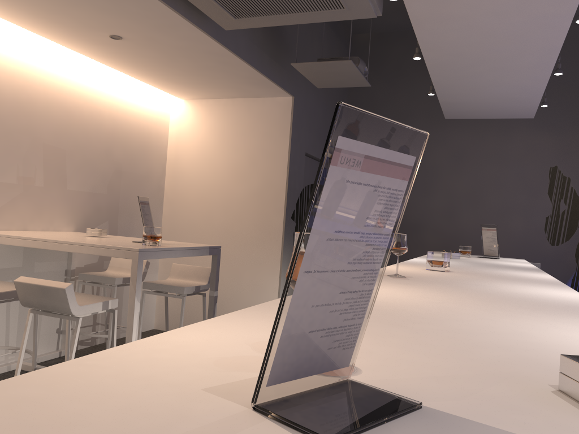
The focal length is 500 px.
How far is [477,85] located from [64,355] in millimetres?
4286

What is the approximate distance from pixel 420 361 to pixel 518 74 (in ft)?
12.3

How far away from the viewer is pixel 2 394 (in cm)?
55

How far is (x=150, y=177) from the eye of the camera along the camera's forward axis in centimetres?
544

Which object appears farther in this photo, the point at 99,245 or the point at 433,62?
the point at 433,62

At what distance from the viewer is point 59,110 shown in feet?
13.9

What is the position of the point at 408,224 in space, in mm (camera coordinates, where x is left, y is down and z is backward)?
(-1576, 101, -6639)

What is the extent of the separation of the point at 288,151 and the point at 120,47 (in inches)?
74.3

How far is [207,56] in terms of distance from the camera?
404cm

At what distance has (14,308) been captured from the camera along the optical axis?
156 inches

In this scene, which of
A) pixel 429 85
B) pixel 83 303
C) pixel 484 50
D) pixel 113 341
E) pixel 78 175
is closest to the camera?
pixel 83 303

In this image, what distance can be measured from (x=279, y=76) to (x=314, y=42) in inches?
42.9

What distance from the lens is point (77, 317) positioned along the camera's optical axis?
2917 mm

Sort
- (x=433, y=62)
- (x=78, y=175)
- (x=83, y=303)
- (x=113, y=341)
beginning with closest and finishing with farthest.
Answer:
(x=83, y=303)
(x=113, y=341)
(x=433, y=62)
(x=78, y=175)

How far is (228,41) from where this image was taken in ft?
12.6

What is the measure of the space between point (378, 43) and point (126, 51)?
12.9 feet

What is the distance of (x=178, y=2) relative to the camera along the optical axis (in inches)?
126

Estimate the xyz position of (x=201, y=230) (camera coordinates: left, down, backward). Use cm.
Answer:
(96, 15, -548)

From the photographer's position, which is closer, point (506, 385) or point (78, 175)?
point (506, 385)

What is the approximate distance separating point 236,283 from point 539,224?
3724 millimetres

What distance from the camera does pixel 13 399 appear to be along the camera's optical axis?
536 mm

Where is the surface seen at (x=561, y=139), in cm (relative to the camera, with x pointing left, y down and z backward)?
(-327, -93, -601)

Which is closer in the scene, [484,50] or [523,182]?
[484,50]
